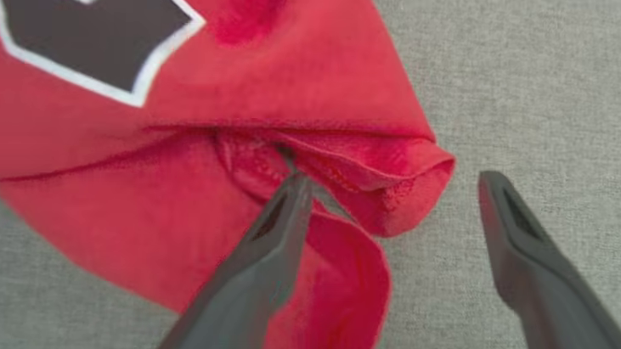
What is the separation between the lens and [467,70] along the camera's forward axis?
16.6cm

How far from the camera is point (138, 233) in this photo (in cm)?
12.6

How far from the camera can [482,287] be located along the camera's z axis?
15.4 cm

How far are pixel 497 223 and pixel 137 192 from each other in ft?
0.32

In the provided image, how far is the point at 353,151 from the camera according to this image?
0.436 ft

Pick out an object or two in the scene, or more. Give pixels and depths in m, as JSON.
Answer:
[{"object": "folded hem", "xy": [378, 160], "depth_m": 0.133}]

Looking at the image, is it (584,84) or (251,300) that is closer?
(251,300)

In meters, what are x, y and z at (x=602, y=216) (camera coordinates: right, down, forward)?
(0.122, 0.018, 0.159)

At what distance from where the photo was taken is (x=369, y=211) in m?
0.14

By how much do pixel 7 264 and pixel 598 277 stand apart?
21.8 cm

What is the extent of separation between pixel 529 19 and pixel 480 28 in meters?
0.03

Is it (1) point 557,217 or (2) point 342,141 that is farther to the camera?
(1) point 557,217

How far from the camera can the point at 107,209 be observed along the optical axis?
0.12m

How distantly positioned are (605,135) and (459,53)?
7.4cm

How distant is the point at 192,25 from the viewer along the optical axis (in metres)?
0.11

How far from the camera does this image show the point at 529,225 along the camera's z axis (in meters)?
0.08

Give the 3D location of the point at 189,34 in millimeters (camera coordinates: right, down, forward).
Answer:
(-31, -36, 111)

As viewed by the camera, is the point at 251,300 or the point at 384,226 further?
the point at 384,226
